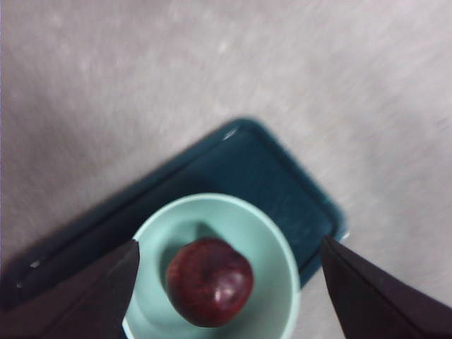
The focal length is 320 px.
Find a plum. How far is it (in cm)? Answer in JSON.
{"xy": [210, 281], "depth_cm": 21.7}
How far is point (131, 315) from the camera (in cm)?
21.0
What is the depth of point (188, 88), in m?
0.34
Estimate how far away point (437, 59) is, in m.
0.49
